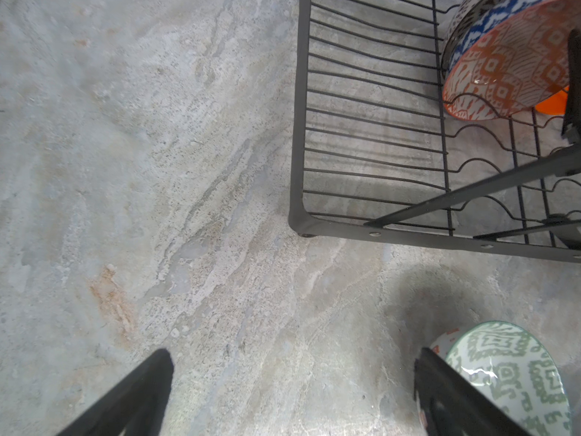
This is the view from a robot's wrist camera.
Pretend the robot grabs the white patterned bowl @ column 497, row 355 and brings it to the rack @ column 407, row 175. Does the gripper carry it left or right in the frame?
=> Left.
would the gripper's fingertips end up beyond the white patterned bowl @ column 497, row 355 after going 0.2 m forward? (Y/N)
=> Y.
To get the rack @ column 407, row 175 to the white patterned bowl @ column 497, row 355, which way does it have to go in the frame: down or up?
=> Down.
